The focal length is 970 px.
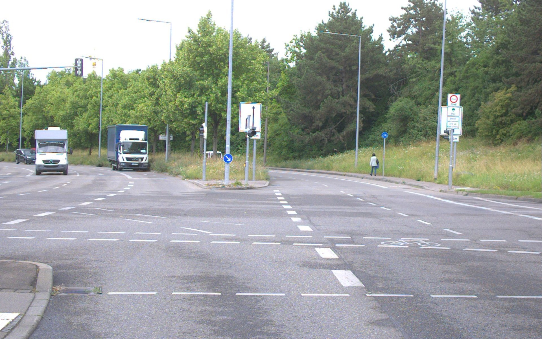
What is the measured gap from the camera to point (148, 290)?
1056 centimetres

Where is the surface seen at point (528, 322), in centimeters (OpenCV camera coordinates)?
(237, 142, 883)

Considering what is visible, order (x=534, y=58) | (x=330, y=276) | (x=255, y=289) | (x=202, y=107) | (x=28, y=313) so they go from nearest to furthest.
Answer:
1. (x=28, y=313)
2. (x=255, y=289)
3. (x=330, y=276)
4. (x=202, y=107)
5. (x=534, y=58)

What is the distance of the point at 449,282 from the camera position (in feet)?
38.1

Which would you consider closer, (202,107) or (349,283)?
(349,283)

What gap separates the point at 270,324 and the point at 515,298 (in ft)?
10.4

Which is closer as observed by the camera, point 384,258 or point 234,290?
point 234,290

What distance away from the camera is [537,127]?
68.3m

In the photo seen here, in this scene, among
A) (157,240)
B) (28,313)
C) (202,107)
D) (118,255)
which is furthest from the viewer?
(202,107)

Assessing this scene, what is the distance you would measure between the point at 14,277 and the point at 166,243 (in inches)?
218

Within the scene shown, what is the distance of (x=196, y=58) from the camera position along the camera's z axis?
63.8 meters

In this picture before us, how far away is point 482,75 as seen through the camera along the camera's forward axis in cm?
7996

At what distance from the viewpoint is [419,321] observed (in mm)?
8865

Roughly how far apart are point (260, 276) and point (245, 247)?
388cm

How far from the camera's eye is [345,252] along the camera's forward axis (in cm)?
1501

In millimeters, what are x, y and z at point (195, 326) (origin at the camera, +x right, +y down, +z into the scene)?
(-653, 1412, 8581)

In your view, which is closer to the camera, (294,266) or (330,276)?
(330,276)

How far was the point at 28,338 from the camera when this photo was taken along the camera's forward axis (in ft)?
25.2

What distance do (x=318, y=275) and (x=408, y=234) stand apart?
23.4 feet

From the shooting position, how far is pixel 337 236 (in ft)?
59.3

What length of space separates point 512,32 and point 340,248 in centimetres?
6587

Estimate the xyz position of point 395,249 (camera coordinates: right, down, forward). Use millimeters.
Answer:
(2045, 1340, 15682)

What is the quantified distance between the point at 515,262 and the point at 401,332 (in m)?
6.13
